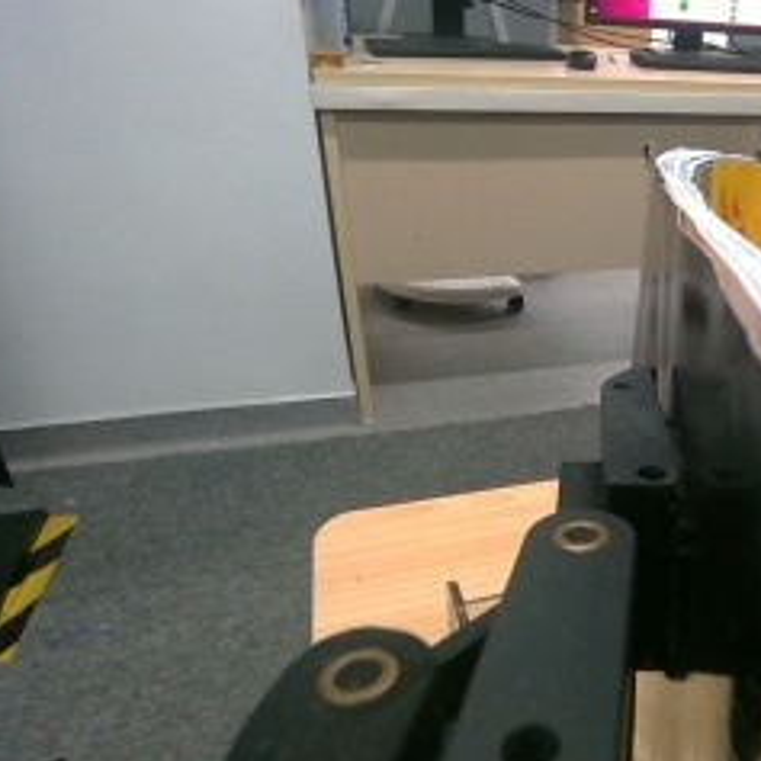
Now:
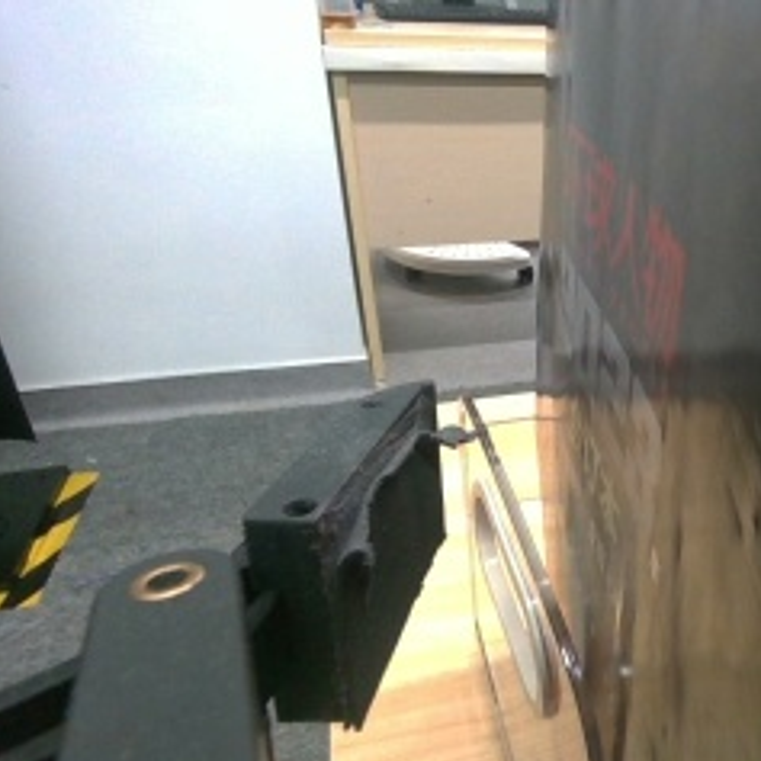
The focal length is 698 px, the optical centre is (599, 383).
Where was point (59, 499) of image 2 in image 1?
[36, 545]
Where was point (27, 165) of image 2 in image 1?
[7, 204]
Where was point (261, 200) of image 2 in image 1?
[248, 238]
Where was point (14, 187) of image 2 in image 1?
out of view
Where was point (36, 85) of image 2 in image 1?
[18, 124]
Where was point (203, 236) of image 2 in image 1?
[188, 273]
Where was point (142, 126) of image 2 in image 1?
[127, 165]
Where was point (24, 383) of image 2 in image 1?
[0, 424]
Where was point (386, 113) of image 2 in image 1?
[376, 151]
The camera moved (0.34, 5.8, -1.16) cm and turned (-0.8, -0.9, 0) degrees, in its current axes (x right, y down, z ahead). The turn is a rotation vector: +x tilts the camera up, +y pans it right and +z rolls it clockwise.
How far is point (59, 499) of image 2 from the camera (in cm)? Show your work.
Same point in image 1: (36, 545)
Lens distortion: small
Without the rotation = (36, 545) rotated by (0.8, 0.9, 0) degrees = (56, 533)
Parallax in y = 533 - 499 = 34 px
Pixels from centre = 533 - 383 = 150 px
Depth = (focal length · move down - pixels from centre · move ahead) / parallax = (698 · 5.8 - 150 · (-1.16)) / 34 = (4048.4 - (-174)) / 34 = 4222.4 / 34 = 124.2 cm
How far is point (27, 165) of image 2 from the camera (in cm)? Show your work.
Same point in image 1: (7, 204)
Lens distortion: small
Without the rotation = (7, 204) rotated by (0.8, 0.9, 0) degrees = (23, 196)
Parallax in y = 196 - 165 = 31 px
Pixels from centre = 196 - 383 = -187 px
Depth = (focal length · move down - pixels from centre · move ahead) / parallax = (698 · 5.8 - (-187) · (-1.16)) / 31 = (4048.4 - 216.92) / 31 = 3831.48 / 31 = 123.6 cm
